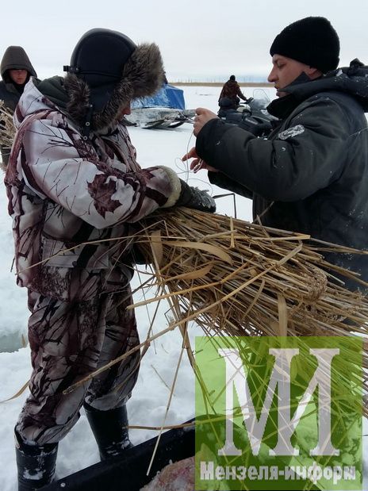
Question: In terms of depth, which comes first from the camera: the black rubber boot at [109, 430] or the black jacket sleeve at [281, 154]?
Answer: The black jacket sleeve

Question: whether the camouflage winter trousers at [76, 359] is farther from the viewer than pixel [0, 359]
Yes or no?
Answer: No

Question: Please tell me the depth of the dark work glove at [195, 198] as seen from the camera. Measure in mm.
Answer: About 2241mm

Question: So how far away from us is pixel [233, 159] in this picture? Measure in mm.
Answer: About 2023mm

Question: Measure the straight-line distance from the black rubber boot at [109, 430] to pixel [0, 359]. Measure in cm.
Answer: About 101.2cm

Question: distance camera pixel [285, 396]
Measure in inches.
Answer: About 82.0in

